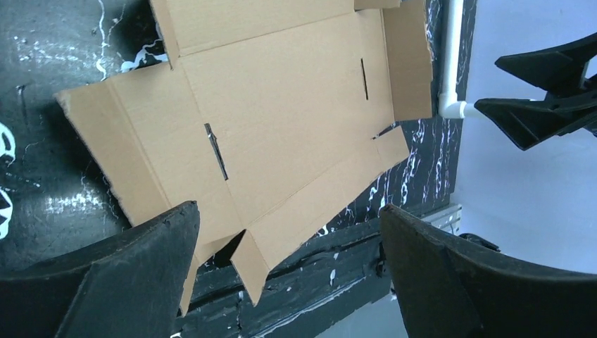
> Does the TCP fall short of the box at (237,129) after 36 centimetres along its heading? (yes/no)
No.
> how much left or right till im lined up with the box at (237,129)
5.3 centimetres left.
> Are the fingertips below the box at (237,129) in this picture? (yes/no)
Yes.
